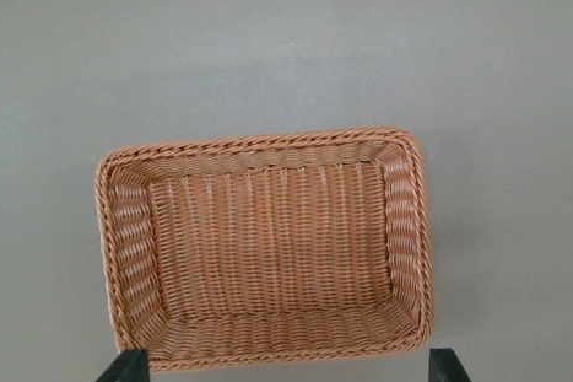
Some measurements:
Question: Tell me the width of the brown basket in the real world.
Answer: 24.3 centimetres

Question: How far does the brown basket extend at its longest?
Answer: 34.1 centimetres

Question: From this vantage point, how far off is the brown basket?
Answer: 55.7 centimetres

